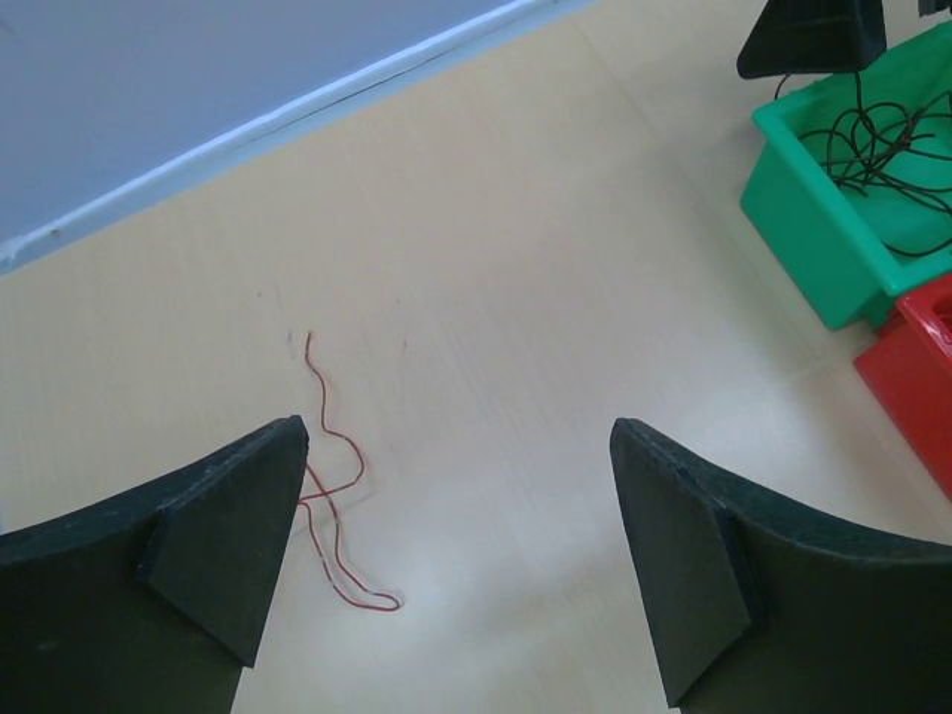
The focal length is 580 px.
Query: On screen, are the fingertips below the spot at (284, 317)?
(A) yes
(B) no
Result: A
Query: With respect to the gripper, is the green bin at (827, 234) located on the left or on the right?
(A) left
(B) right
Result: B
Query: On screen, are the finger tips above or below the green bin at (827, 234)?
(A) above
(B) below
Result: B
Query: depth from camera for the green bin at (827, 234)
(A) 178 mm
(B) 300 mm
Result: B
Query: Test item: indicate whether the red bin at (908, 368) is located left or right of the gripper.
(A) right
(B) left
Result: A
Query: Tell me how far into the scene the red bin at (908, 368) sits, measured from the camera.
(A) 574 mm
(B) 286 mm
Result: B
